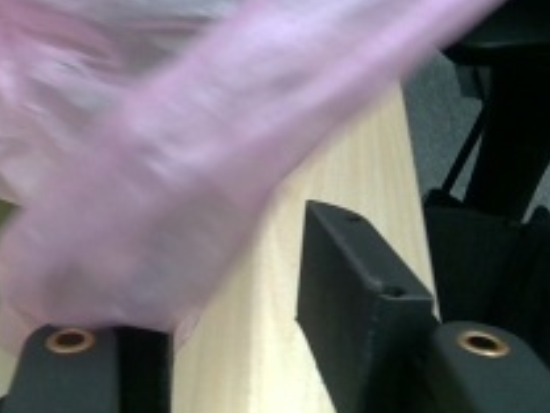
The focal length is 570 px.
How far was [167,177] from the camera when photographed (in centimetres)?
7.4

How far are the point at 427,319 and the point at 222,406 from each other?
16.2 cm

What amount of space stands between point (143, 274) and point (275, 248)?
0.20m

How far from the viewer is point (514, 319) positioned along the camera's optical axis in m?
0.39

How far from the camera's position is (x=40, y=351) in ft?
0.22

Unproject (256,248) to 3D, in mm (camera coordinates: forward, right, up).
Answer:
(277, -10, -20)

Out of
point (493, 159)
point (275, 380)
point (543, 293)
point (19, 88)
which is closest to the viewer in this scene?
point (19, 88)

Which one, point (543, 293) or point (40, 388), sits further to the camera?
point (543, 293)

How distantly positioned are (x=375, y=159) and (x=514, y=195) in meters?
0.35

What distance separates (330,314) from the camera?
0.306 ft

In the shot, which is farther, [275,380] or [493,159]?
[493,159]

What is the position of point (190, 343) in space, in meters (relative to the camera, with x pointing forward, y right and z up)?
(0.237, -0.036, -0.057)

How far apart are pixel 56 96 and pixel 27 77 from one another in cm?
1.4

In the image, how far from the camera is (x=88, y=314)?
0.08m

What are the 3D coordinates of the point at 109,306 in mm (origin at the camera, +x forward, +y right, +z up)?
(76, -23, -14)

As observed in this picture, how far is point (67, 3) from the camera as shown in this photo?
0.10 metres

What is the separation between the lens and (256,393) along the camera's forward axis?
0.751 feet

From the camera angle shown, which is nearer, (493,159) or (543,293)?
(543,293)

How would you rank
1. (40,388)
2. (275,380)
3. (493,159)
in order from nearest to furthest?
(40,388), (275,380), (493,159)

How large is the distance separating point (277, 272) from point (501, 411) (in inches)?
8.25

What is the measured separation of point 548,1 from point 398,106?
23.1 cm

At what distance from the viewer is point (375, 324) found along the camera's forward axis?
0.08 meters

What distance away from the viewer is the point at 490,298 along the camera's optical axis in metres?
0.43
